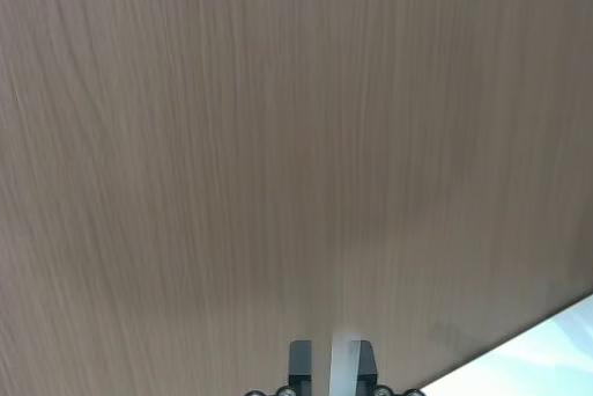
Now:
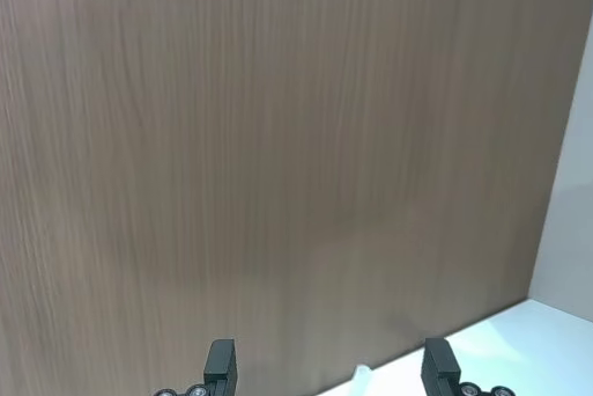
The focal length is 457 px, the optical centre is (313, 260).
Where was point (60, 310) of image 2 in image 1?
[17, 360]
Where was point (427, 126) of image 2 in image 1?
[476, 95]
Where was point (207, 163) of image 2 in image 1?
[193, 161]
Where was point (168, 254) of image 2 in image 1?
[152, 278]
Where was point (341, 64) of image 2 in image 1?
[364, 20]
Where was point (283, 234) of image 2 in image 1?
[300, 242]
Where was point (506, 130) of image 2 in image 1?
[574, 93]
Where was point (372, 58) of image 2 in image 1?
[404, 10]
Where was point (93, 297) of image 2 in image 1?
[58, 339]
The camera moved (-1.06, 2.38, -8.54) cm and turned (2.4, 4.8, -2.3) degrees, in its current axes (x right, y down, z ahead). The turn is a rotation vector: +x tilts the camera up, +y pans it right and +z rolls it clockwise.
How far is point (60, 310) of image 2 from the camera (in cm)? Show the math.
In image 1: (17, 360)
Lens distortion: small
Corrected for the turn = (17, 360) rotated by (-2.4, -4.8, 2.3) degrees = (-49, 373)
Disparity in x = -49 - 60 = -109 px
Pixels from centre = -49 - 313 = -362 px
Depth = (focal length · move right - pixels from centre · move ahead) / disparity = (457 · (-1.06) - (-362) · (-8.54)) / (-109) = (-484.42 - 3091.48) / (-109) = -3575.9 / (-109) = 32.8 cm
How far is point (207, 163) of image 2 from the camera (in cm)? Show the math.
In image 1: (193, 161)
Lens distortion: small
Corrected for the turn = (193, 161) rotated by (-2.4, -4.8, 2.3) degrees = (156, 173)
Disparity in x = 156 - 207 = -51 px
Pixels from centre = 156 - 313 = -157 px
Depth = (focal length · move right - pixels from centre · move ahead) / disparity = (457 · (-1.06) - (-157) · (-8.54)) / (-51) = (-484.42 - 1340.78) / (-51) = -1825.2 / (-51) = 35.8 cm
